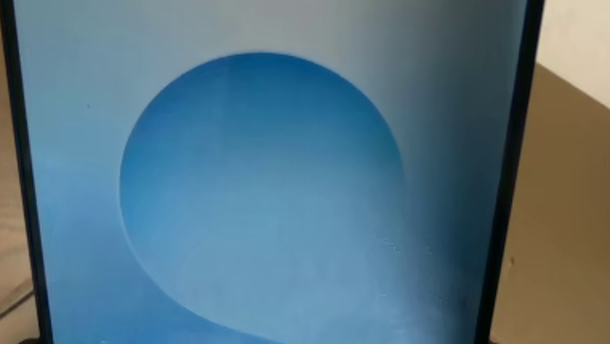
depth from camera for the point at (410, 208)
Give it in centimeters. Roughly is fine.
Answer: 8 centimeters
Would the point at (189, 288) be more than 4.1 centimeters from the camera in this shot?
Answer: yes
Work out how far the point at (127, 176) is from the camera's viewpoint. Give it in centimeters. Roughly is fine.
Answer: 8 centimeters
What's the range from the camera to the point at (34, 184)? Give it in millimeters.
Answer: 77 millimeters
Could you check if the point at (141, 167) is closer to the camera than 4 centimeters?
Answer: no
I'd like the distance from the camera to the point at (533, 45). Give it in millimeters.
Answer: 78 millimeters
